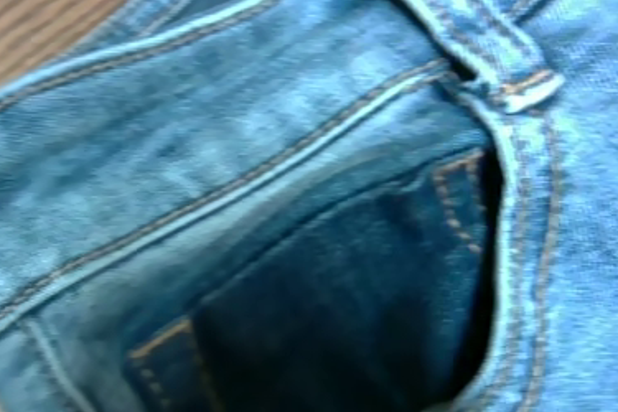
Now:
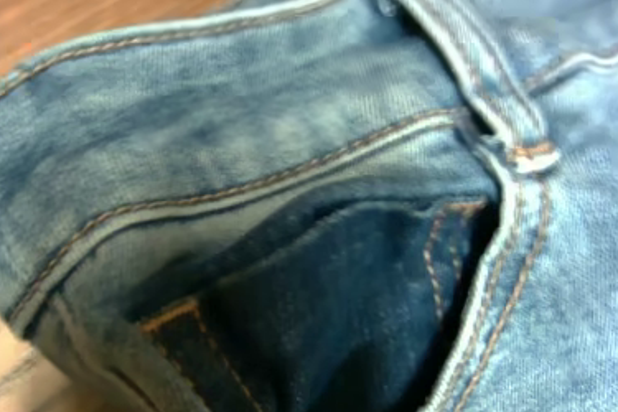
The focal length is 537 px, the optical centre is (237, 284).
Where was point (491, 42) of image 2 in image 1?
out of view
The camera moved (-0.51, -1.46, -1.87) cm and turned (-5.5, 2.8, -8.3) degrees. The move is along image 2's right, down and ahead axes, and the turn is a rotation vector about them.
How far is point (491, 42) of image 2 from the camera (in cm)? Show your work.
Same point in image 1: out of view, so can't triangulate
Depth ≈ 13.9 cm
